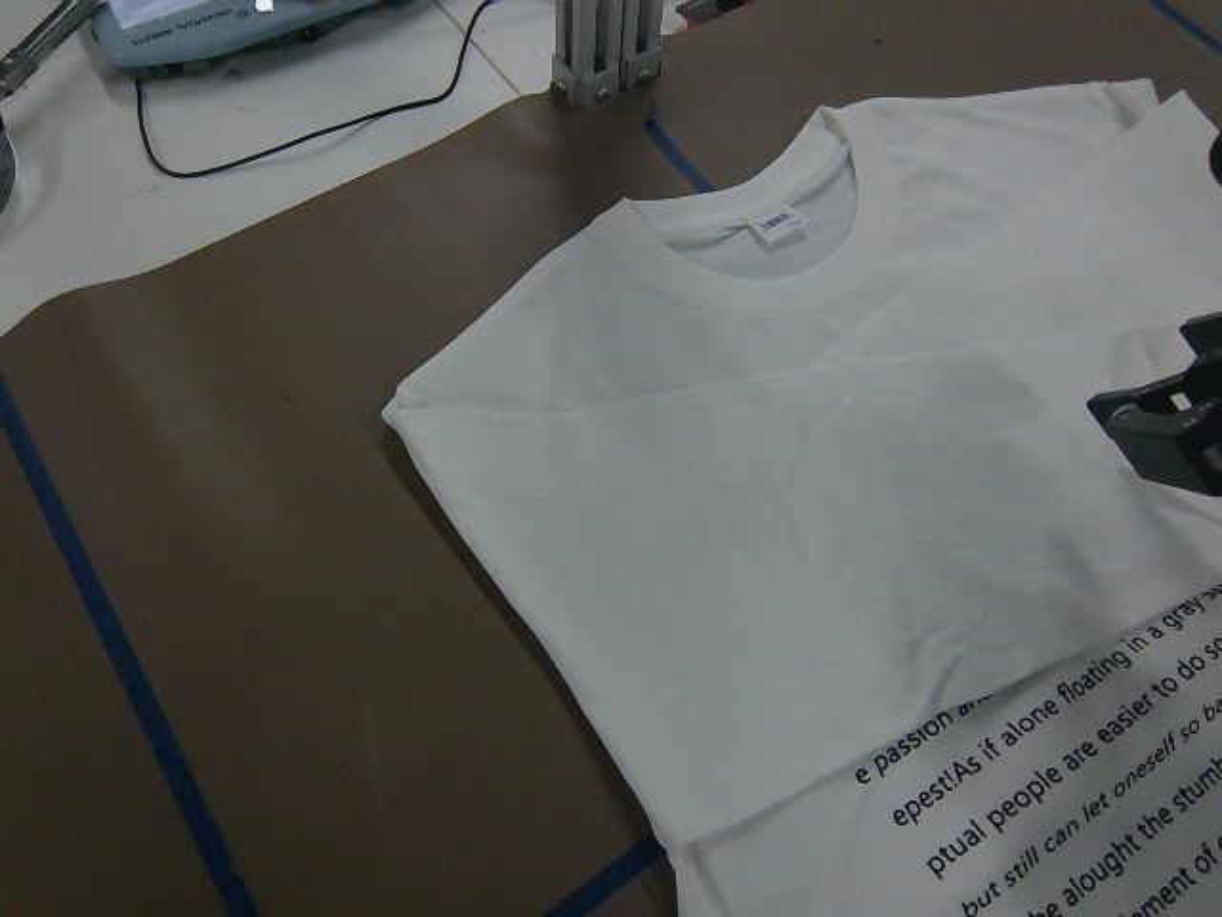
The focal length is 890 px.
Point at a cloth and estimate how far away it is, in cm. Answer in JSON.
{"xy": [795, 491], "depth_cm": 45.3}
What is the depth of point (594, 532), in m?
0.438
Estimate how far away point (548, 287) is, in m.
0.504
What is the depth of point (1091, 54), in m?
0.618
